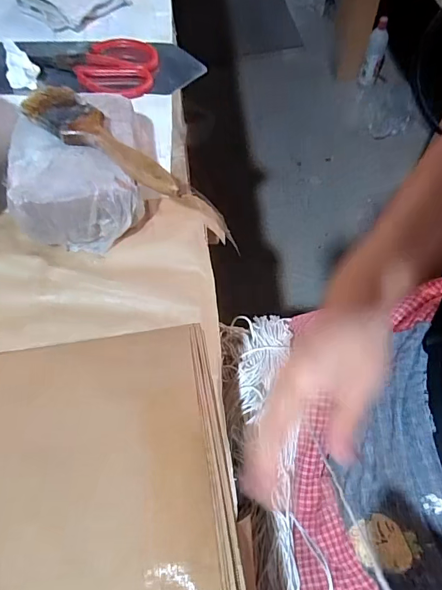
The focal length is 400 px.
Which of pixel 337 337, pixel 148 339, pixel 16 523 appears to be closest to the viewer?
pixel 337 337

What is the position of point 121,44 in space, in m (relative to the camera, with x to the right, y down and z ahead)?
(-0.122, -0.306, 0.566)

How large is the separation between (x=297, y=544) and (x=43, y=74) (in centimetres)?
62.6

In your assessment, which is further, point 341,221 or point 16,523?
point 341,221

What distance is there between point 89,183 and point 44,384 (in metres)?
0.18

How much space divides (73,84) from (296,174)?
3.100ft

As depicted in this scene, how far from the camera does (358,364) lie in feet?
0.78

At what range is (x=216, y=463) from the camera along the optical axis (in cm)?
30.0

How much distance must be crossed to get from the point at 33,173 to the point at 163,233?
0.12m

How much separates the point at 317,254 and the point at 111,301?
2.945ft

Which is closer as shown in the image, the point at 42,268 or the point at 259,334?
the point at 42,268

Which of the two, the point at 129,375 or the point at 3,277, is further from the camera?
the point at 3,277

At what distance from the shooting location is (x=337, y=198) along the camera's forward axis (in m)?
1.31

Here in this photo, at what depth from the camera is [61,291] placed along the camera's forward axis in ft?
1.27

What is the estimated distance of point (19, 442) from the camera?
29.1 cm

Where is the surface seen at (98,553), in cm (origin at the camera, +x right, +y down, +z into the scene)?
(-8.6, 18.6, 26.4)

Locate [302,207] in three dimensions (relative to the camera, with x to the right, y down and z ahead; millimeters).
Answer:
(265, -256, 1305)

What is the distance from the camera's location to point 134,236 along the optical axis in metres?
0.42

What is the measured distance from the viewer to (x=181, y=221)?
420 millimetres

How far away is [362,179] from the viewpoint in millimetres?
1338

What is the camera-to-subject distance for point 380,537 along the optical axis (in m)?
0.27

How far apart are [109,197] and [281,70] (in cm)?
151.0

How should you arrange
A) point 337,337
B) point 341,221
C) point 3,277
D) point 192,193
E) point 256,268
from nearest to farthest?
point 337,337, point 3,277, point 192,193, point 256,268, point 341,221
